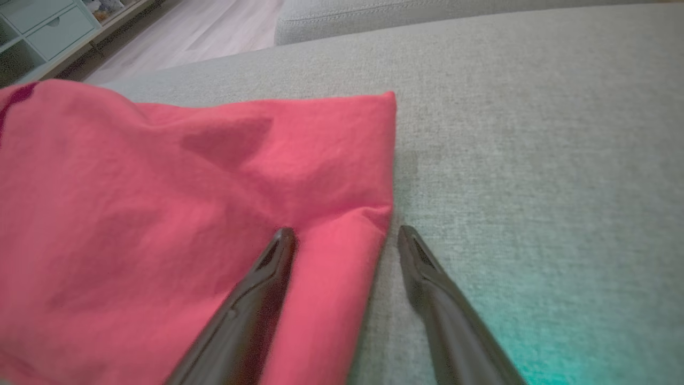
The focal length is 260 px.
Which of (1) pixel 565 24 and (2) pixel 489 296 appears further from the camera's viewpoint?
(1) pixel 565 24

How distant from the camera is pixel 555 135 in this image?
0.348ft

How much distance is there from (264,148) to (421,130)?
0.072 meters

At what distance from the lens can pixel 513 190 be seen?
3.78 inches

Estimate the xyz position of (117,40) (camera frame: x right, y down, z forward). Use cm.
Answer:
(-171.0, -131.5, 190.7)

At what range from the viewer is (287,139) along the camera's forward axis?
0.105 meters

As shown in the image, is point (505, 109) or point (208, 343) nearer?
point (208, 343)

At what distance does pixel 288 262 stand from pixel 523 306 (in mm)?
74

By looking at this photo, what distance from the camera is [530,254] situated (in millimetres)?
83

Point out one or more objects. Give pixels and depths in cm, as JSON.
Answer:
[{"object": "garment", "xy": [160, 203], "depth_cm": 9.5}]

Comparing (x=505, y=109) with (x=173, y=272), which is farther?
(x=505, y=109)

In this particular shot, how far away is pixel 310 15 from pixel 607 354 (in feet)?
1.578

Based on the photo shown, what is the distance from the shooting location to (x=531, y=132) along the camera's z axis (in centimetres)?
10.9

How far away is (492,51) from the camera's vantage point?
156mm

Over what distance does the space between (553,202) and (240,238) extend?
4.43 inches

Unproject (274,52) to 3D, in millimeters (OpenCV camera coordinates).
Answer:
(-62, -147, 238)

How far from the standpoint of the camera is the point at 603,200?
0.087 metres

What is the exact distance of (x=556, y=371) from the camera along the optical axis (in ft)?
0.216
